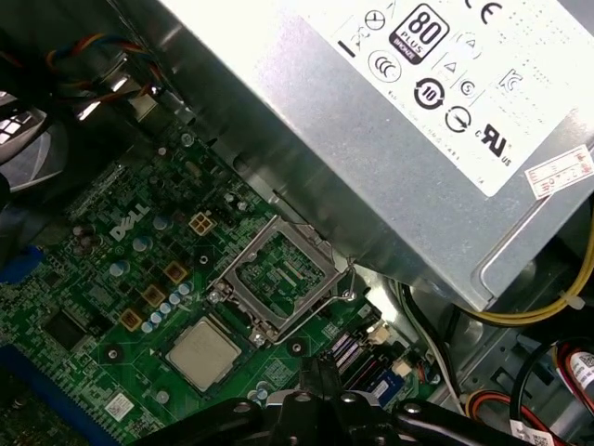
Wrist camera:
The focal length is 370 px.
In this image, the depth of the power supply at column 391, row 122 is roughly 7.8 centimeters.
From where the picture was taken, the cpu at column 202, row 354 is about 20.8 centimeters away.
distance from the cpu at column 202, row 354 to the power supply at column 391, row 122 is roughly 17.7 centimeters
